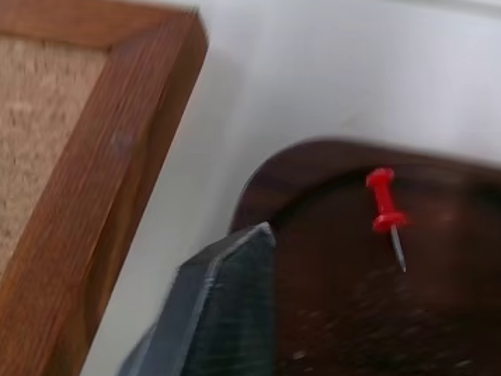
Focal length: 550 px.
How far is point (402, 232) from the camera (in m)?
0.135
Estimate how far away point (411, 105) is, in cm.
16.0
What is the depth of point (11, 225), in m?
0.128
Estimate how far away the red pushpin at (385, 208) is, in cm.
14.1
